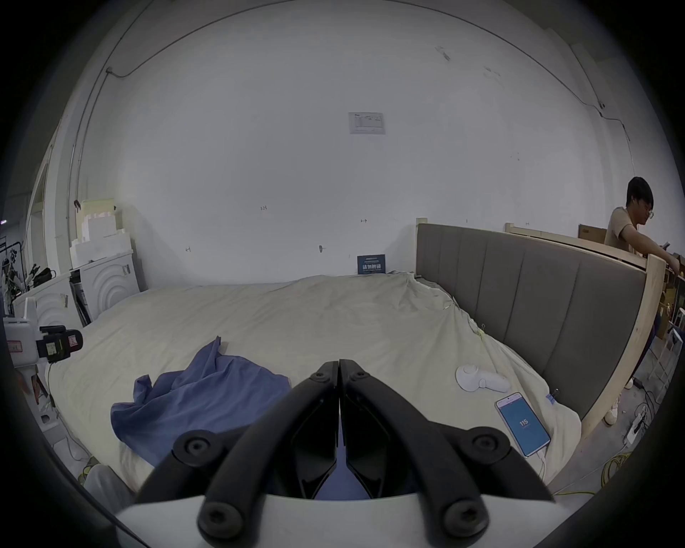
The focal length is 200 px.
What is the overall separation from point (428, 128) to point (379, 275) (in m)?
1.042

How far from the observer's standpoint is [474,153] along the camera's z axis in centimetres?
108.1

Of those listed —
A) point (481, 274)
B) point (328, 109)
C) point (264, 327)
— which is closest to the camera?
point (481, 274)

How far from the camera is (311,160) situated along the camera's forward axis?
1083 millimetres

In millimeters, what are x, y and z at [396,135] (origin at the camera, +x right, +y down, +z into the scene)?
(335, -870, 1053)

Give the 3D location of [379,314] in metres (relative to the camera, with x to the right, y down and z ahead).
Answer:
(0.131, 0.141, 0.704)

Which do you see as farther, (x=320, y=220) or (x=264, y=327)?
(x=320, y=220)

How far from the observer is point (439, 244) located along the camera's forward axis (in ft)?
2.746

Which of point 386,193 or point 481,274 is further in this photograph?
point 386,193

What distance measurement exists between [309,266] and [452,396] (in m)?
1.060

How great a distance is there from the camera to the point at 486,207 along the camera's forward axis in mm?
1191

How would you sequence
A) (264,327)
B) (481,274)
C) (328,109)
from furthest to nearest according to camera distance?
1. (328,109)
2. (264,327)
3. (481,274)

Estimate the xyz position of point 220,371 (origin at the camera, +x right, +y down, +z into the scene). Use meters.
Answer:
(-0.316, 0.251, 0.423)

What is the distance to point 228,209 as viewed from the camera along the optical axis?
1.129m

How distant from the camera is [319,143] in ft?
3.464

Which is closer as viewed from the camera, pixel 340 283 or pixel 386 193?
pixel 340 283

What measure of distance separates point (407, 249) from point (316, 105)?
1.100 m

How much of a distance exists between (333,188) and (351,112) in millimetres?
523

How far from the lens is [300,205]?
1153 millimetres

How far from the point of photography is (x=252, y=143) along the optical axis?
3.364 ft

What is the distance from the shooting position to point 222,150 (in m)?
1.017

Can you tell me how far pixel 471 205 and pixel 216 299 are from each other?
66.68 inches

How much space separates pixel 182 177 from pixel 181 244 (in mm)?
486
